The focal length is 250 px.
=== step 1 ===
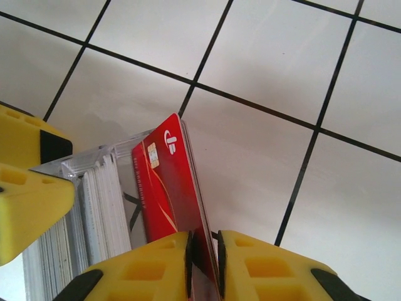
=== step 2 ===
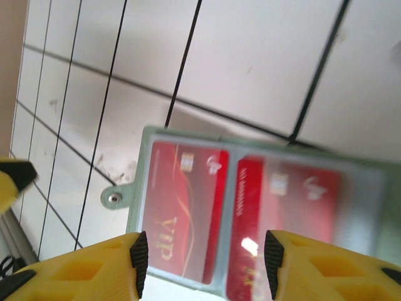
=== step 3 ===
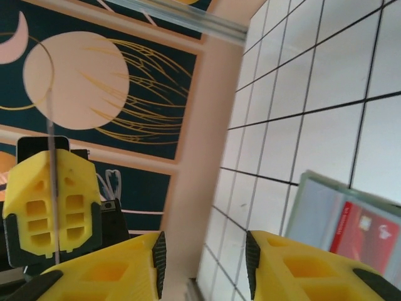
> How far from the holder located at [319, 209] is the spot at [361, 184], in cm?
5.2
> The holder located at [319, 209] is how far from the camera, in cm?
26.9
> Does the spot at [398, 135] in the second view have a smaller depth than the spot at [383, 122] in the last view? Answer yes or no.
yes
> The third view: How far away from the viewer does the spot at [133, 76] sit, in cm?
66.6
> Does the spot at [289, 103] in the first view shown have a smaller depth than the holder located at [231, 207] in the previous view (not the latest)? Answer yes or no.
no
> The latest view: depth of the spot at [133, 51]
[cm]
66.5
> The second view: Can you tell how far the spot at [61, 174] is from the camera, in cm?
32.7
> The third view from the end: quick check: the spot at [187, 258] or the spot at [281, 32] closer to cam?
spot at [187, 258]
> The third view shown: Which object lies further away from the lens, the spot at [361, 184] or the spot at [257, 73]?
spot at [257, 73]
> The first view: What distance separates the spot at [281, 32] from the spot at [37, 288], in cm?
23.3
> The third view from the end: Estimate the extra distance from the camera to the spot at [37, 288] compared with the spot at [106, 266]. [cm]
5.7
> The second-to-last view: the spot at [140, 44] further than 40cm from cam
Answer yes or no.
no
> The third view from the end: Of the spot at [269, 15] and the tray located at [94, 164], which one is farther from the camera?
spot at [269, 15]
